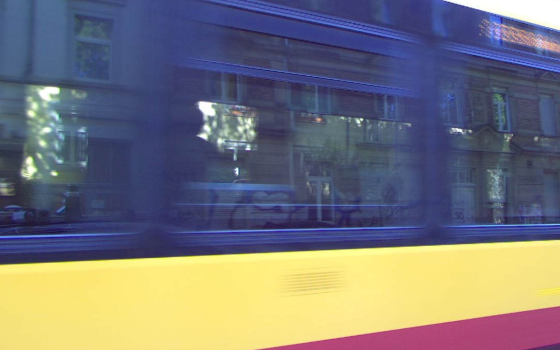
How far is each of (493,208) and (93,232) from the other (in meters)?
2.67

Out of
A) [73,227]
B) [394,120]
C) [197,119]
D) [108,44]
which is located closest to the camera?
[73,227]

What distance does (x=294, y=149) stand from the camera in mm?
2836

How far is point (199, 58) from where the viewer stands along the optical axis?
4.75m

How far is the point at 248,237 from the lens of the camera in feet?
9.01

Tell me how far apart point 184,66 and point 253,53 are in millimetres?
2160

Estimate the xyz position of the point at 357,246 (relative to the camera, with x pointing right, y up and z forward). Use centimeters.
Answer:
(46, -41, 299)

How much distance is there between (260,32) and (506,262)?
7.66 ft

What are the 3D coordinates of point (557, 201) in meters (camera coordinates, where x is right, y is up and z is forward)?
(2.46, -0.22, 4.35)

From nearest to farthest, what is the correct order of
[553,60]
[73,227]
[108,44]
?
[73,227] → [553,60] → [108,44]

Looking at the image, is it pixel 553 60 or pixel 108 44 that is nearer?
pixel 553 60

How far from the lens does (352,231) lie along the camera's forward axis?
9.75 feet

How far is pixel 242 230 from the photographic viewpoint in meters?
2.69

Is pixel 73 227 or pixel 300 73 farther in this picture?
pixel 300 73

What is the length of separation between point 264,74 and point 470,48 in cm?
166

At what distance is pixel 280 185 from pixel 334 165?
2322 millimetres

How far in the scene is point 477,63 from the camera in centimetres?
352

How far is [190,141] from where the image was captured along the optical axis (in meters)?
4.97

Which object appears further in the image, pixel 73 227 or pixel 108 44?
pixel 108 44

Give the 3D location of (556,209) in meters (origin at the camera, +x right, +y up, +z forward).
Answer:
(2.52, -0.30, 4.47)

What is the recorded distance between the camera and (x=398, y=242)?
3.14m

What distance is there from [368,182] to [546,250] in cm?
166

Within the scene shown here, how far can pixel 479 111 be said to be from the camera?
3.48m
